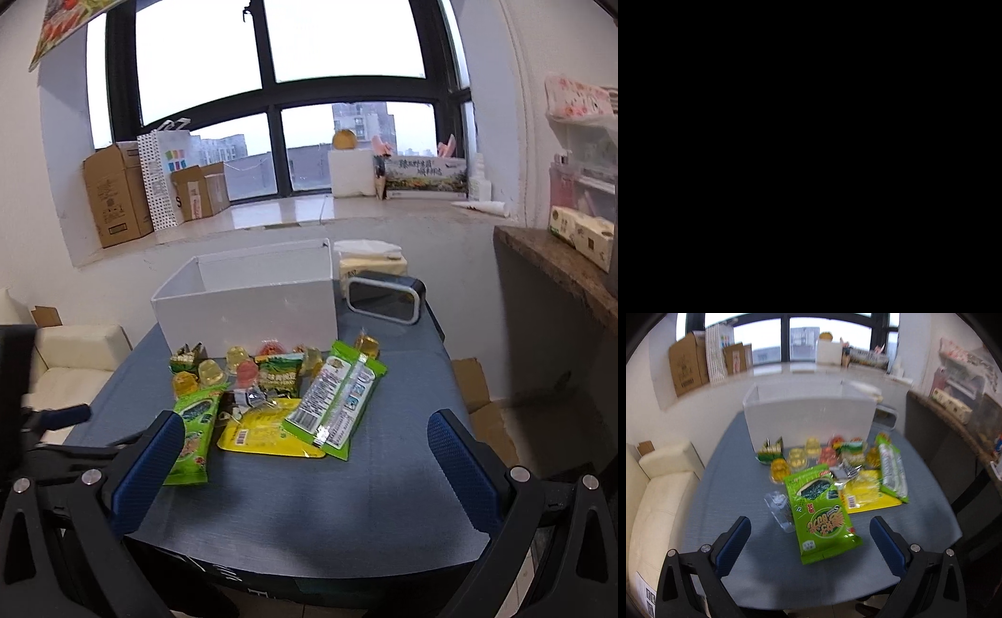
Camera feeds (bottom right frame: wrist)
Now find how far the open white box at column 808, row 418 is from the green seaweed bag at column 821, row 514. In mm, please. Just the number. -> 189
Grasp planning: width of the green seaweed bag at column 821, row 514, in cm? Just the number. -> 6.8
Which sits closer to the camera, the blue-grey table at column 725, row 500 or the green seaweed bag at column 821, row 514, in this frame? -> green seaweed bag
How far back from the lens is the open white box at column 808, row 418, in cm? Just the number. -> 27.5
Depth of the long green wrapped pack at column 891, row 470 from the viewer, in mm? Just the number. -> 236
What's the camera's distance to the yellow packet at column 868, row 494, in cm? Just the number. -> 22.5
